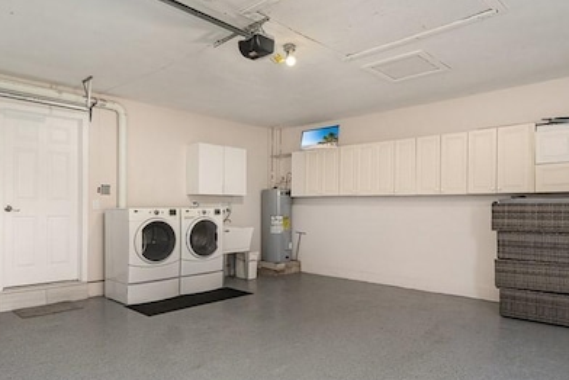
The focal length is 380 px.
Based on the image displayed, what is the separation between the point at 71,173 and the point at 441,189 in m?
4.67

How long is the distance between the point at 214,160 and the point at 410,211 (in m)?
3.01

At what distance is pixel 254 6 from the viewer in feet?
9.08

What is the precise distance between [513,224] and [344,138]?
116 inches

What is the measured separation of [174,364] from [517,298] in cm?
339

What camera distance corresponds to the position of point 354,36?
10.6 feet

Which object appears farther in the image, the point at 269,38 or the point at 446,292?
the point at 446,292

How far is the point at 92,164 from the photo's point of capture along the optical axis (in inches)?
199

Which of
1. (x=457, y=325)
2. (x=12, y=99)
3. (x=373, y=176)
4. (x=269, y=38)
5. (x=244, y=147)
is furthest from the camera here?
(x=244, y=147)

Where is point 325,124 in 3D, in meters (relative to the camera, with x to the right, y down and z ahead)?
(0.72, -1.10, 6.50)

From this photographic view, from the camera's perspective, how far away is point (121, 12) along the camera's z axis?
2.95 m

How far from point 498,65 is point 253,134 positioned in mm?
4139

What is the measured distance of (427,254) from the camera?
16.9 feet

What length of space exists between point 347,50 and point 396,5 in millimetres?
816

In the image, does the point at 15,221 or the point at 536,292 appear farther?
the point at 15,221

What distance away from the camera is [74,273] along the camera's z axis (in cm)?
488

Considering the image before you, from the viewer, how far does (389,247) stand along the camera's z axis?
5587 mm

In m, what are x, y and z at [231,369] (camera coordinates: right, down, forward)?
(-0.37, 1.28, 2.68)

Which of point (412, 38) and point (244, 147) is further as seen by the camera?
point (244, 147)

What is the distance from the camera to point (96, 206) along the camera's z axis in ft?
16.7

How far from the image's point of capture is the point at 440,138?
16.1 ft

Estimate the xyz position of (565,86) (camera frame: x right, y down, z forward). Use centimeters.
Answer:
(309, -113, 412)

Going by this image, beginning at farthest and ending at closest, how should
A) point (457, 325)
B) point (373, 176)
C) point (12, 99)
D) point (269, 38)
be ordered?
point (373, 176)
point (12, 99)
point (457, 325)
point (269, 38)
